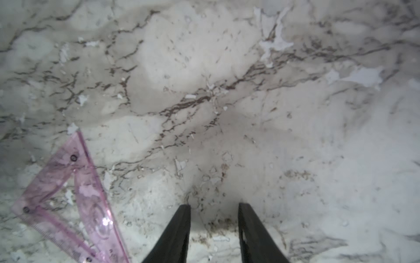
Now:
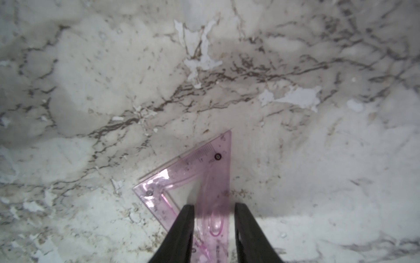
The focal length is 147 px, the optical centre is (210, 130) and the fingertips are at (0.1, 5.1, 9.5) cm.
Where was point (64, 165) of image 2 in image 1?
[130, 144]
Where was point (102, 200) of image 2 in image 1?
[162, 183]
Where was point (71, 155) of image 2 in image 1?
[139, 134]
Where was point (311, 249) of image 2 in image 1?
[374, 241]
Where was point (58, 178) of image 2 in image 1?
[122, 158]
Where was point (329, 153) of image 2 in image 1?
[392, 132]
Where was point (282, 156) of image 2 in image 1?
[346, 135]
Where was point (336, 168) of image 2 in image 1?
[400, 147]
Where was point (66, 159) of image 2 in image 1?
[134, 137]
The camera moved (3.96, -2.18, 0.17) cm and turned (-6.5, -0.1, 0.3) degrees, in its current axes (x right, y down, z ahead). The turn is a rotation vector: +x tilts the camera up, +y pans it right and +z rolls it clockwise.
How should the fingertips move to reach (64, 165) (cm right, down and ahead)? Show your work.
In image 1: (130, 144)
Lens distortion: small
With the camera's turn undone = (130, 144) rotated by (6.5, 0.1, -0.3) degrees = (131, 128)
Disparity in x = 131 - 64 = 67 px
Pixels from centre = 131 - 210 = -79 px
Depth = (focal length · move right - pixels from centre · move ahead) / disparity = (147 · 3.96 - (-79) · 0.17) / 67 = (582.12 - (-13.43)) / 67 = 595.55 / 67 = 8.9 cm
Right of the camera ≈ -8.9 cm
Down from the camera ≈ 1.9 cm
Offset = (right, down, depth) - fingertips = (-8.9, 1.9, 8.9) - (0.1, 5.1, 9.5) = (-9.0, -3.2, -0.6) cm
Between the fingers? no
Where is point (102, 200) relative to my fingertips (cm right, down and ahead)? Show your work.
In image 1: (162, 183)
Lens distortion: small
With the camera's turn undone = (162, 183) rotated by (6.5, 0.1, -0.3) degrees = (164, 165)
Disparity in x = 164 - 102 = 62 px
Pixels from centre = 164 - 210 = -46 px
Depth = (focal length · move right - pixels from centre · move ahead) / disparity = (147 · 3.96 - (-46) · 0.17) / 62 = (582.12 - (-7.82)) / 62 = 589.94 / 62 = 9.5 cm
Right of the camera ≈ -7.0 cm
Down from the camera ≈ 4.2 cm
Offset = (right, down, depth) - fingertips = (-7.0, 4.2, 9.5) - (0.1, 5.1, 9.5) = (-7.1, -0.9, 0.0) cm
Between the fingers? no
